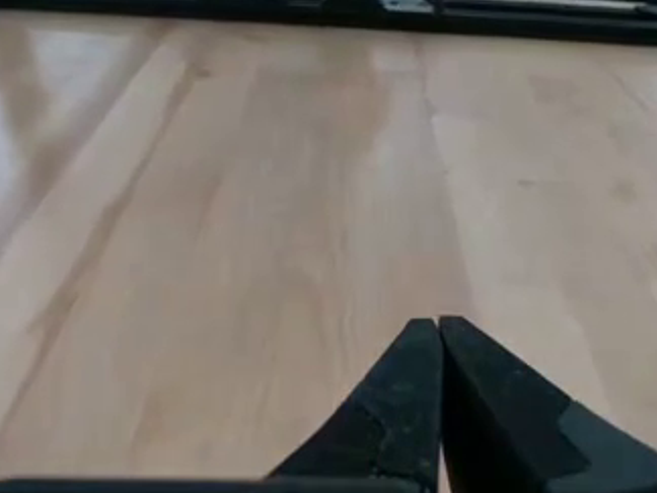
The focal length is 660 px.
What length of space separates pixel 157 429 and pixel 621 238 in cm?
26.1

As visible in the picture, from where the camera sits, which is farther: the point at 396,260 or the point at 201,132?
the point at 201,132

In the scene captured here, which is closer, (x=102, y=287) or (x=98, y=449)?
(x=98, y=449)

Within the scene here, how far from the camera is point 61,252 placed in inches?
12.99

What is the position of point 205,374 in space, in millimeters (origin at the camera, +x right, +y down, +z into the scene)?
(-49, 51, 267)

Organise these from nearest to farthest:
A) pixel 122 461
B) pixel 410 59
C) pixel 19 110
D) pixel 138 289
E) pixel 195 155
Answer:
pixel 122 461, pixel 138 289, pixel 195 155, pixel 19 110, pixel 410 59

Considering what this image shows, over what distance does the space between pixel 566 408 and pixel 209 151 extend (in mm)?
374

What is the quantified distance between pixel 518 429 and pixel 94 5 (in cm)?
67.8

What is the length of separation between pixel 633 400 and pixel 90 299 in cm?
23.7

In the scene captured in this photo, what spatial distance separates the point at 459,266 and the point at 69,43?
0.421 meters

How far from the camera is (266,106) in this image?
18.95 inches

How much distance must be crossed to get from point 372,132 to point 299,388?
9.36 inches

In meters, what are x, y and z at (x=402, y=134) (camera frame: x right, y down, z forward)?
(0.051, -0.077, 0.452)

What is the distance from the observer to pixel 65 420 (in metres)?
0.246

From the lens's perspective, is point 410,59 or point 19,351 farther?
point 410,59

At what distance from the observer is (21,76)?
1.677ft

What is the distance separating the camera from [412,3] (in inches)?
25.42

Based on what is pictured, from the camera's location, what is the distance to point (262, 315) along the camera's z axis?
0.972 ft

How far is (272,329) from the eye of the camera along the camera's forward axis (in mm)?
289

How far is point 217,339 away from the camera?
28.3 centimetres

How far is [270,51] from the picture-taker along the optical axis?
1.897ft

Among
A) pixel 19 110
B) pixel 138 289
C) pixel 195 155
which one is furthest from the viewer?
pixel 19 110

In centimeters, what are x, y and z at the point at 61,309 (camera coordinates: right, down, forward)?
(-11.7, 2.7, 29.6)
